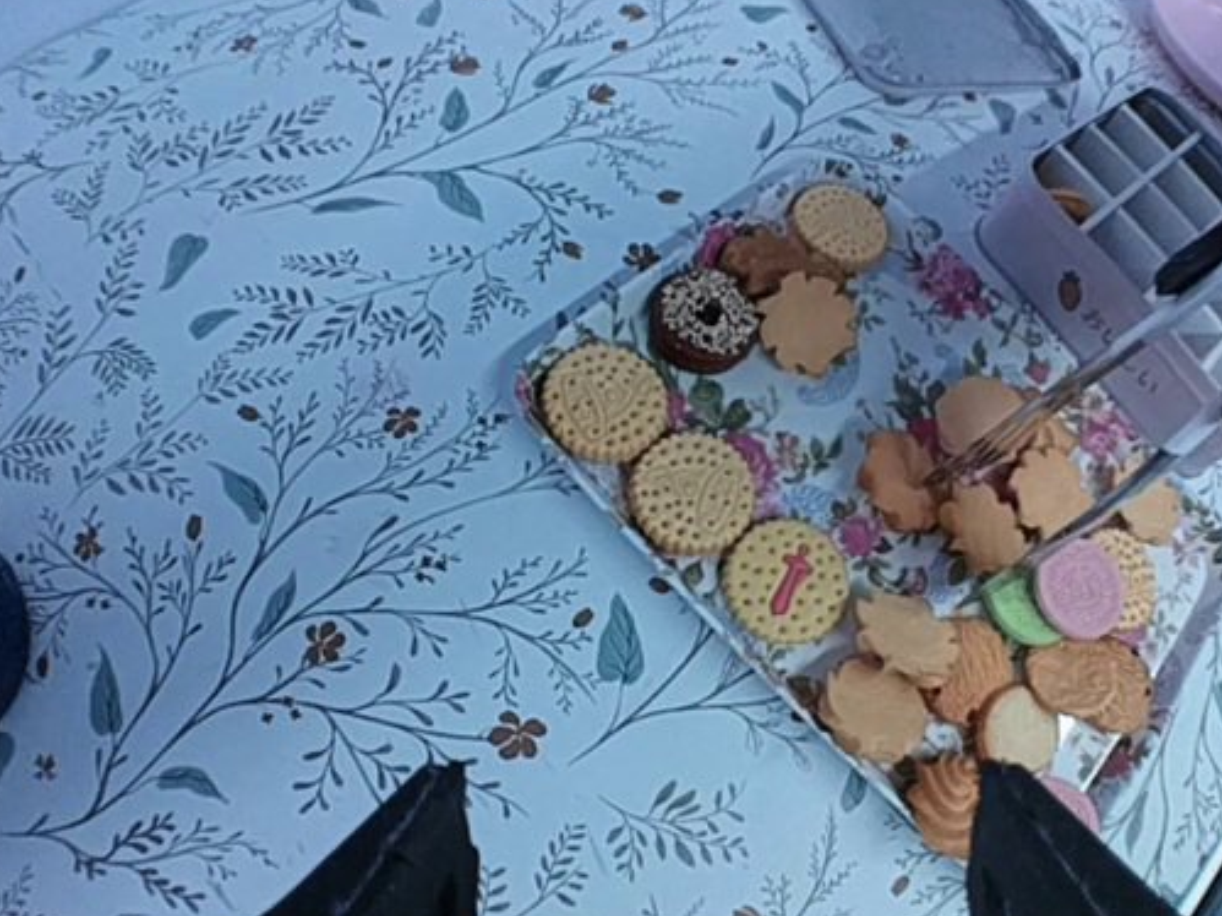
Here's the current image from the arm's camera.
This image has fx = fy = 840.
Since the flowered tray @ (936, 319) won't move, the dotted round cookie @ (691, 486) must go to the right in the image to meet it.
The way the dotted round cookie must go, vertically in the frame, to land at the flowered tray @ (936, 319) is up.
